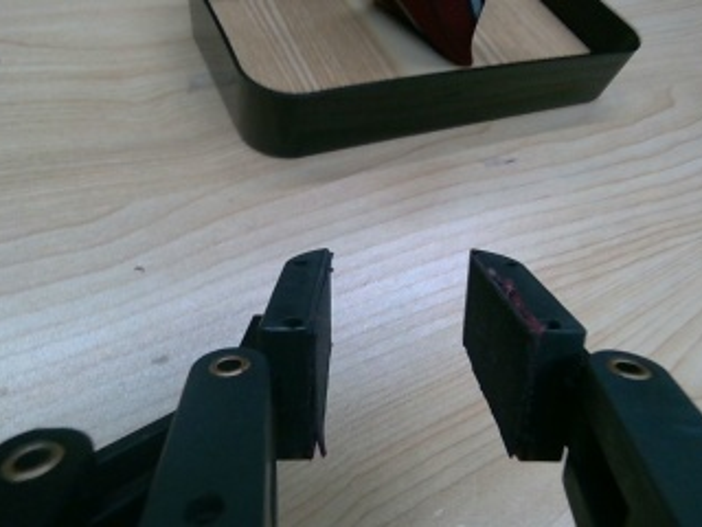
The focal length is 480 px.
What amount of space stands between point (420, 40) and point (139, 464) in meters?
0.220

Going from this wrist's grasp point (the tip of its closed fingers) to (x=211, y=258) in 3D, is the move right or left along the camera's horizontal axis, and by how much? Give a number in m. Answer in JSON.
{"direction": "left", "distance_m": 0.055}

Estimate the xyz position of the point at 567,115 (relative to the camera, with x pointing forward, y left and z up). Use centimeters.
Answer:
(23.4, -10.7, 7.3)

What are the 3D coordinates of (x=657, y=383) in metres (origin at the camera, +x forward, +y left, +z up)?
(0.064, -0.042, -0.016)

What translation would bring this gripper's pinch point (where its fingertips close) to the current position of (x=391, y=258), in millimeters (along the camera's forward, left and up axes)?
(56, -4, 4)

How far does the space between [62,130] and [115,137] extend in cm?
1.8

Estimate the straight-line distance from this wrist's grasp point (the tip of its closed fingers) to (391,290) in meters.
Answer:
0.049

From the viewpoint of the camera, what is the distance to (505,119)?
0.222m

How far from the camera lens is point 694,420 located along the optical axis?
5.7 centimetres

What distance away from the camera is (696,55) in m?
0.297

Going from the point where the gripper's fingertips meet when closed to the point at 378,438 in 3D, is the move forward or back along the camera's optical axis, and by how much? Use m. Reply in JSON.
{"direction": "forward", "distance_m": 0.022}

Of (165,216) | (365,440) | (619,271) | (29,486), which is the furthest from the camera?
(619,271)

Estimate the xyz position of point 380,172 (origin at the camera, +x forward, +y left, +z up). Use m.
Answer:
(0.188, -0.012, 0.036)

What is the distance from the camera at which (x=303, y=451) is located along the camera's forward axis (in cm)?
7.8

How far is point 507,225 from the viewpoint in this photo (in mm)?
187

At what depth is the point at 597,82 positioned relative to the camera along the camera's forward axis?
0.230 metres

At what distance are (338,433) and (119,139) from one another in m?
0.128

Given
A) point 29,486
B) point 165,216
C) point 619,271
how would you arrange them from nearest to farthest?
point 29,486
point 165,216
point 619,271

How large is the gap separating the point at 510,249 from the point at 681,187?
10.8 cm

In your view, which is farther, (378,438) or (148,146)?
(148,146)

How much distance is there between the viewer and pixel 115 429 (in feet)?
0.400

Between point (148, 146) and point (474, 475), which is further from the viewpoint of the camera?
point (148, 146)

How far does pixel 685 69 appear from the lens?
0.285m

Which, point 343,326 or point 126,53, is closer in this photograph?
point 343,326

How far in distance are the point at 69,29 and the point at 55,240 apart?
105mm

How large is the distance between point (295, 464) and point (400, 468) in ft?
0.095

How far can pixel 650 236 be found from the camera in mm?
200
